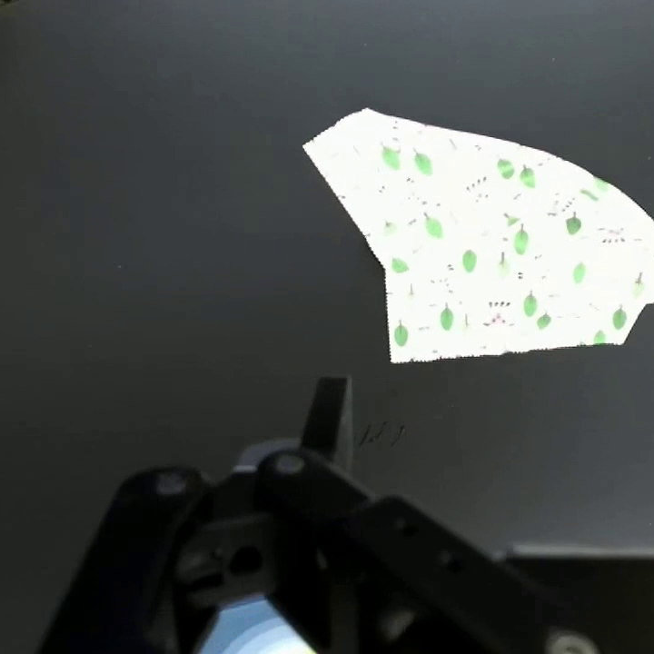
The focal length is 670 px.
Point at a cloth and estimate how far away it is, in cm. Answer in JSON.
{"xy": [495, 237], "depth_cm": 51.7}
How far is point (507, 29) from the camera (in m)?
0.47
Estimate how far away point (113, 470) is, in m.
0.57
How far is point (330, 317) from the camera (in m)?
0.54
